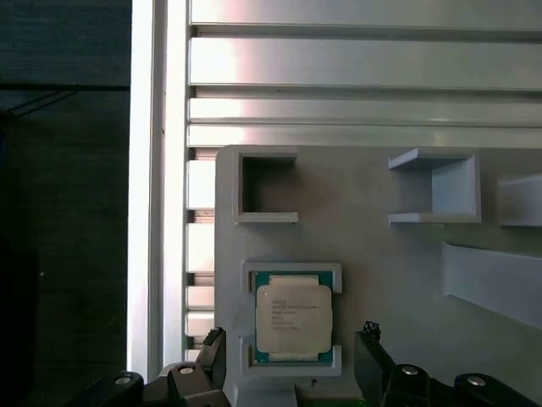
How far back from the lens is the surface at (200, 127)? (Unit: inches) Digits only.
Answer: 8.5
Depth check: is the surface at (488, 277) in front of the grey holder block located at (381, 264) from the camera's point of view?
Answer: Yes.
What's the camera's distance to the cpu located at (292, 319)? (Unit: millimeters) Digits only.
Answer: 189
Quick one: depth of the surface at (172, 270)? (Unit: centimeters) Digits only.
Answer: 21.2
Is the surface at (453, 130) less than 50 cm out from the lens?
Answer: Yes.
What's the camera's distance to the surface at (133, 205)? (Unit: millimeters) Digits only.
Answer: 212
